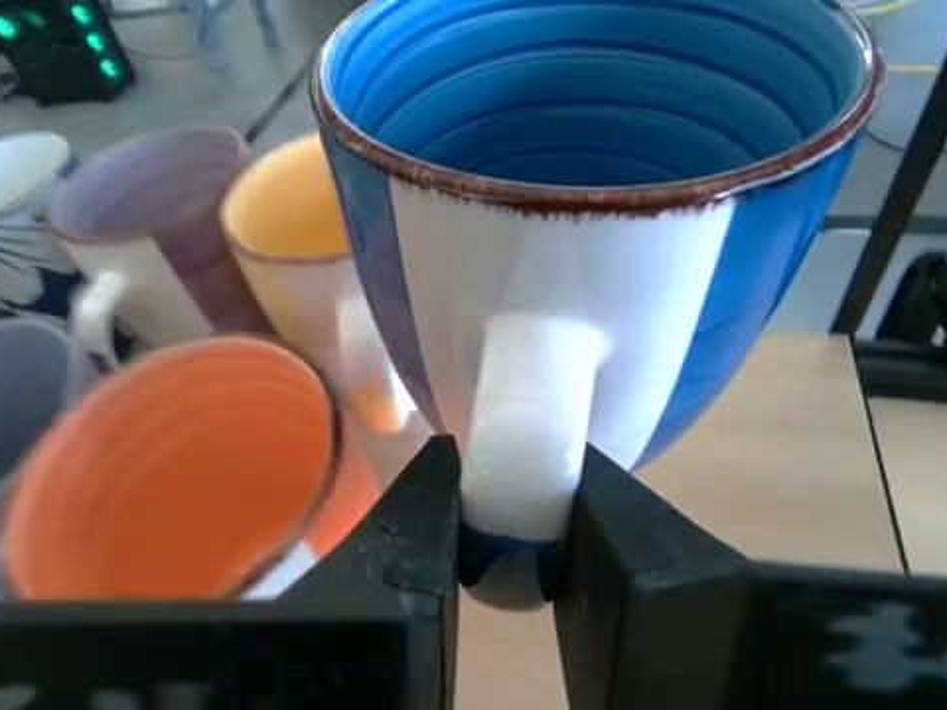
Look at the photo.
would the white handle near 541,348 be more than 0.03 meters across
no

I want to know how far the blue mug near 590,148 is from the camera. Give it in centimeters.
14.7 centimeters

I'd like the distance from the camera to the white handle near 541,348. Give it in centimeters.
9.0 centimeters

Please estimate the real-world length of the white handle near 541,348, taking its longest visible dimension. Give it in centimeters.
3.1 centimeters

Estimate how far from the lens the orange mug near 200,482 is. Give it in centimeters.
18.5 centimeters

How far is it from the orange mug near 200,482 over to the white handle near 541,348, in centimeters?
13.1 centimeters

